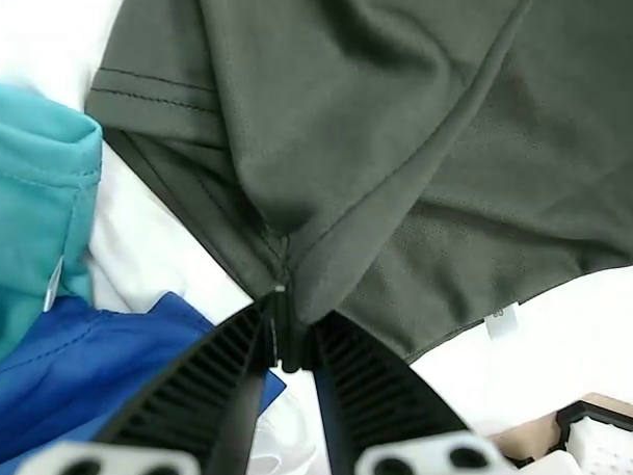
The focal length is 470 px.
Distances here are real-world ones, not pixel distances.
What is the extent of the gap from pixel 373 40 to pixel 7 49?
117mm

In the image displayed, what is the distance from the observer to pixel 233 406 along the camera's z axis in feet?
0.297

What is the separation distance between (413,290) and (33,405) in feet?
0.490

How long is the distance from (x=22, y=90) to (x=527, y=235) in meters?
0.192

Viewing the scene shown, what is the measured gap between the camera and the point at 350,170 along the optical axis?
0.157 metres

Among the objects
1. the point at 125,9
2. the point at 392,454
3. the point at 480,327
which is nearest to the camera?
the point at 392,454

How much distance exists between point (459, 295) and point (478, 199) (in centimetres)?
4.4

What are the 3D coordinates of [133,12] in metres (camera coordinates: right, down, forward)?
(-0.057, -0.071, 0.148)

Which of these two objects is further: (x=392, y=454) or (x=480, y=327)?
(x=480, y=327)

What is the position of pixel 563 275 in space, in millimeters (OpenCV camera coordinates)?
(104, 16, 202)

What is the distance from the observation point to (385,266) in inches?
7.54

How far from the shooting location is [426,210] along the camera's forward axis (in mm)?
185

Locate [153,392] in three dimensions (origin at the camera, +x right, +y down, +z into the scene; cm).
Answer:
(-3.1, 2.9, 9.0)

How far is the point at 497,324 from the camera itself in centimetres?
21.4

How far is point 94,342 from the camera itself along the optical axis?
167 millimetres

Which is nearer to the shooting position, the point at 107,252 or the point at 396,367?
the point at 396,367

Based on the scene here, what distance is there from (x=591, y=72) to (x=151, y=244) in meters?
0.173

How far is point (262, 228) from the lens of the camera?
0.175 metres

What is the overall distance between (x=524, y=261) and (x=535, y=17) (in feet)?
0.307

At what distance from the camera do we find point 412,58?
155 mm

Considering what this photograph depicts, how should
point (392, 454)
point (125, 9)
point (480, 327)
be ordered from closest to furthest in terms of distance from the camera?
point (392, 454) < point (125, 9) < point (480, 327)

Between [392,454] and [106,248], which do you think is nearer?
[392,454]

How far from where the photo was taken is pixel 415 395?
0.301 ft
